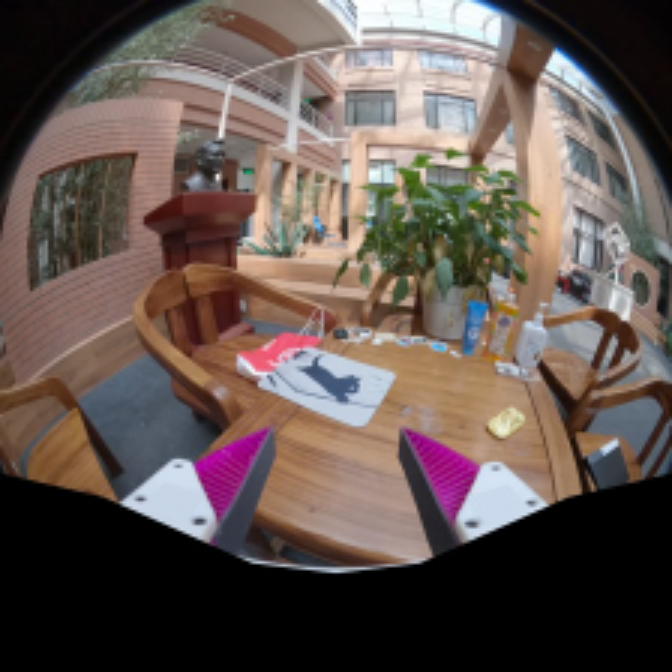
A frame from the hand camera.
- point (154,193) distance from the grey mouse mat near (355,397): 2.11 m.
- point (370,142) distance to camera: 3.91 m.
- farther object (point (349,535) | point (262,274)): Point (262,274).
